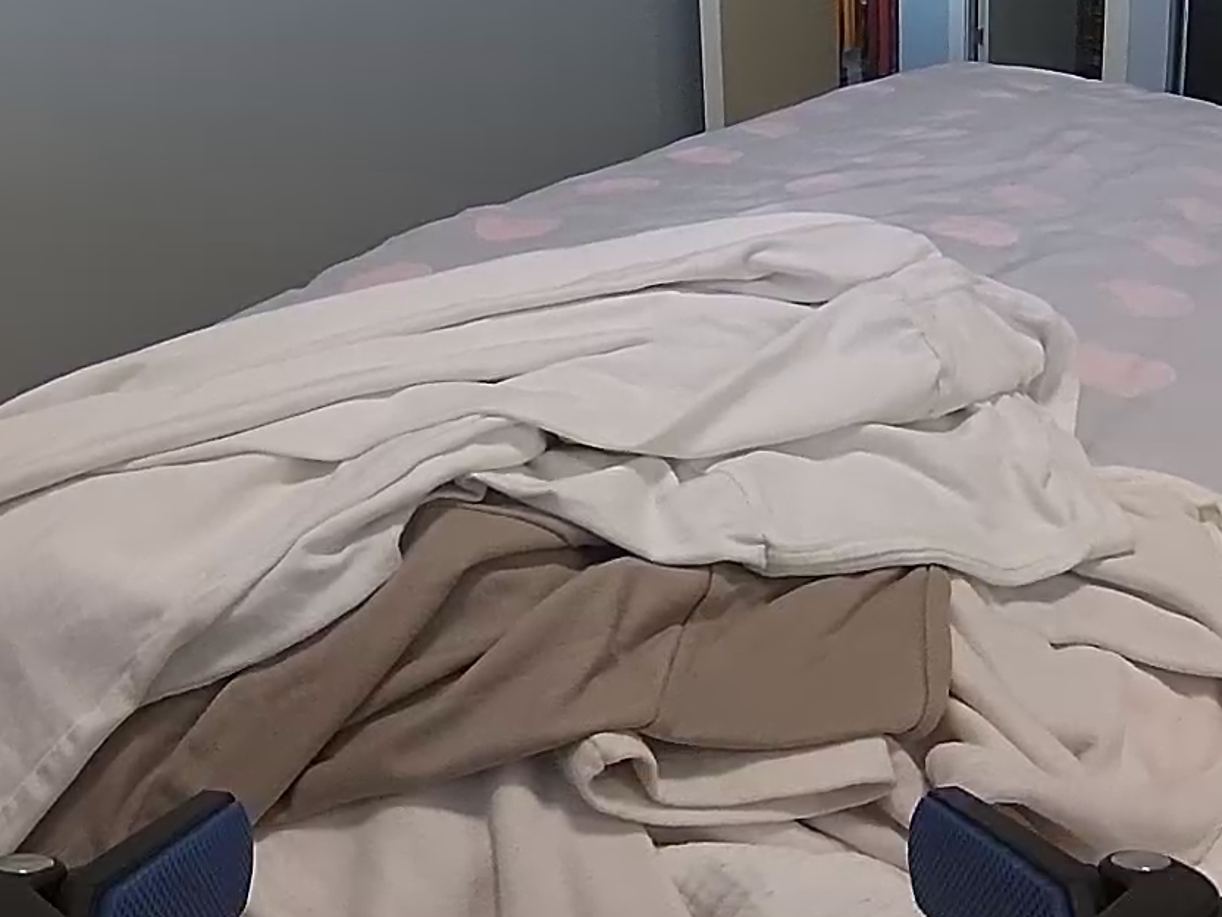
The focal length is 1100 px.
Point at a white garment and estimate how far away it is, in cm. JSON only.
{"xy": [764, 393], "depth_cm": 37.1}
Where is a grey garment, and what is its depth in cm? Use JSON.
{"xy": [510, 638], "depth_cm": 29.9}
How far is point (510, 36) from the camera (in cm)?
179.7
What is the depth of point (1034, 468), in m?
0.388
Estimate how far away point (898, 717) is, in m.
0.297
